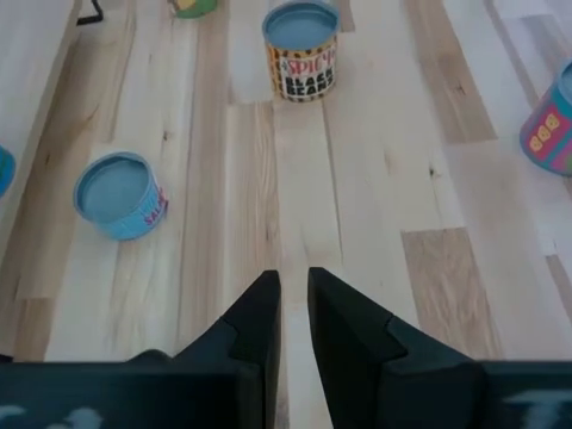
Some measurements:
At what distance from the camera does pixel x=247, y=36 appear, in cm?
Around 41.6cm.
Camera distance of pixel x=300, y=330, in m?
About 0.264m from the camera.
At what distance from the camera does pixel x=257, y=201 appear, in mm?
It's roughly 315mm from the lens.
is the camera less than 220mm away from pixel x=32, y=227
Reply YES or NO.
NO.
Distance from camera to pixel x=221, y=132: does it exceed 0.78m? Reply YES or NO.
NO.
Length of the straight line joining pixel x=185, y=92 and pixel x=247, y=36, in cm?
About 9.7cm.
